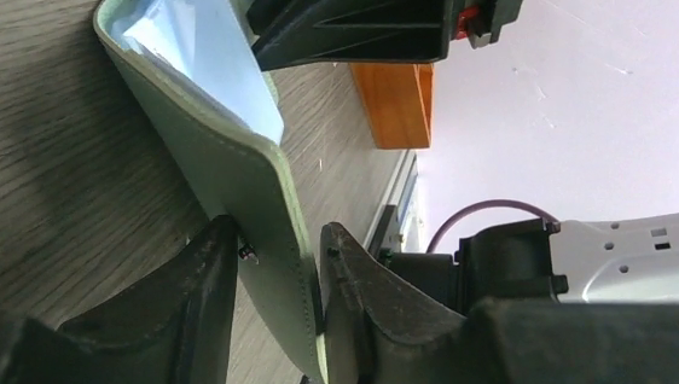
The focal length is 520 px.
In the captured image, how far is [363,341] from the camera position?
0.213 ft

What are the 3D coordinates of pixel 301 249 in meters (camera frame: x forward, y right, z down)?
(0.119, -0.009, 0.013)

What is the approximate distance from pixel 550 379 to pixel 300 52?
194mm

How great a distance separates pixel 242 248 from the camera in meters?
0.146

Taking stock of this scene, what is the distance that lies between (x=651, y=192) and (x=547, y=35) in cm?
23.6

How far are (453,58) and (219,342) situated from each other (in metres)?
0.609

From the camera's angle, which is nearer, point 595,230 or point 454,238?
point 595,230

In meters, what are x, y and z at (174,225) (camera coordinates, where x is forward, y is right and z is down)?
(0.176, -0.057, 0.011)

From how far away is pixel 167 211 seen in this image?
0.564 ft

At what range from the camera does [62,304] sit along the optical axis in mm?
128

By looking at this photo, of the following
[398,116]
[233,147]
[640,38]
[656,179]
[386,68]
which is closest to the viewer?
[233,147]

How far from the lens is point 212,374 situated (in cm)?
9.3

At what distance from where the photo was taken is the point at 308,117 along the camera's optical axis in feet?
1.018

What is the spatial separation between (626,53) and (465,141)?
0.203 metres

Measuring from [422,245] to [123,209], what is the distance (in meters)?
0.634

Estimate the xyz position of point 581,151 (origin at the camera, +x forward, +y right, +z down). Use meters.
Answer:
(0.678, 0.298, -0.051)

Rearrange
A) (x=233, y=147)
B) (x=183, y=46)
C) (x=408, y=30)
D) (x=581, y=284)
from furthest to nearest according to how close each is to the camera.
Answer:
(x=581, y=284) > (x=408, y=30) > (x=183, y=46) > (x=233, y=147)

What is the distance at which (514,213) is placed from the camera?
73.2cm

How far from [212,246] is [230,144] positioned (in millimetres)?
23

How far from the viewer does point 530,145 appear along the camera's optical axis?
68.9cm

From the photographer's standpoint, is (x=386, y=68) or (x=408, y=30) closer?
(x=408, y=30)

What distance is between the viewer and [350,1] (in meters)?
0.191

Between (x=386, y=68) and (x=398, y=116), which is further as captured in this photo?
(x=398, y=116)
